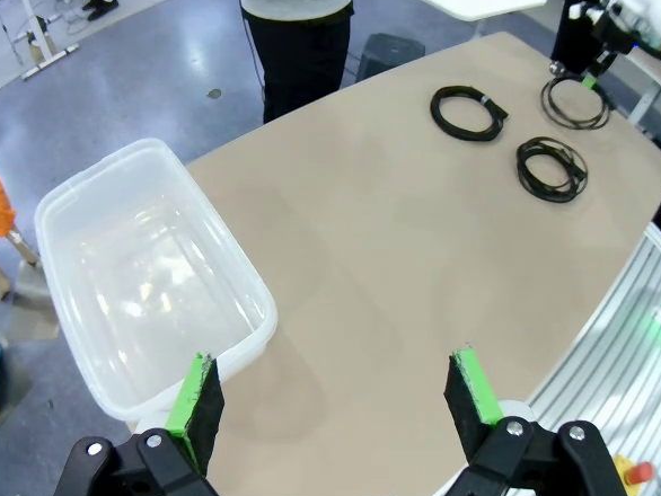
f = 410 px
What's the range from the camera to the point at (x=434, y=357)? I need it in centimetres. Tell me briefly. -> Along the camera's viewing axis, the point at (x=434, y=357) is 49.4 centimetres out.
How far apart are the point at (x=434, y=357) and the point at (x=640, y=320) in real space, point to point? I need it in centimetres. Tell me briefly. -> Taking depth into account, the point at (x=434, y=357) and the point at (x=640, y=320) are 56.4 centimetres apart.
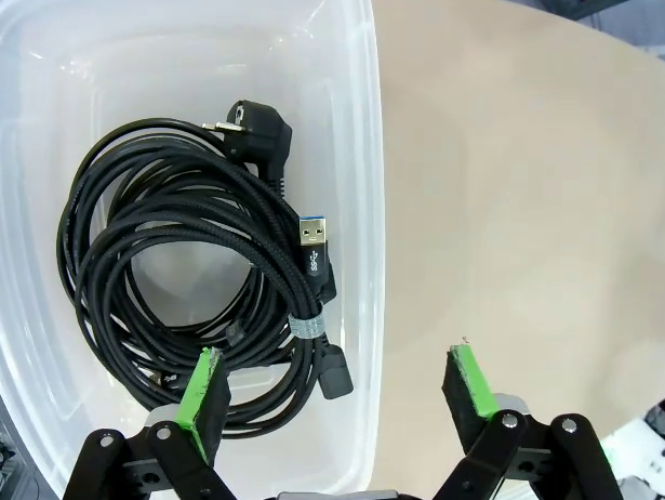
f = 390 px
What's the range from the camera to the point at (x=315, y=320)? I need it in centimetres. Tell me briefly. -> Along the camera's viewing axis, the point at (x=315, y=320) is 20.2 centimetres out.
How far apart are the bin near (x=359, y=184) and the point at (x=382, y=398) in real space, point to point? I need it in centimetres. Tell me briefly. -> Taking depth into account, the bin near (x=359, y=184) and the point at (x=382, y=398) are 23.9 centimetres apart.
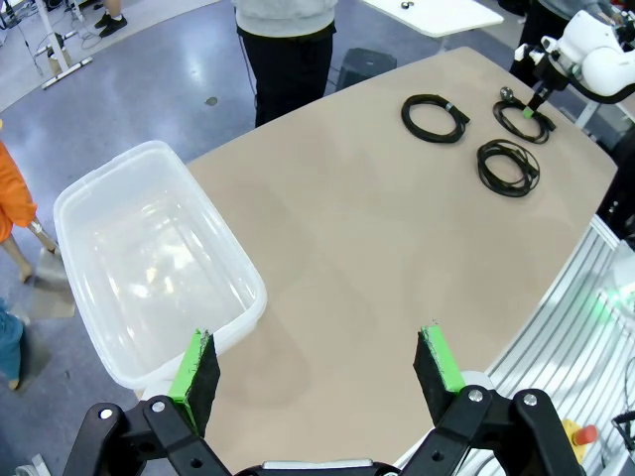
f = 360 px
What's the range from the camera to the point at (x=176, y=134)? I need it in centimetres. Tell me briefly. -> Along the camera's viewing axis, the point at (x=176, y=134) is 190.6 centimetres out.
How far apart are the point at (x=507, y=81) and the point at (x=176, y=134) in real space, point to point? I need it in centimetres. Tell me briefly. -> Taking depth into account, the point at (x=507, y=81) and the point at (x=176, y=134) are 172.1 centimetres apart.
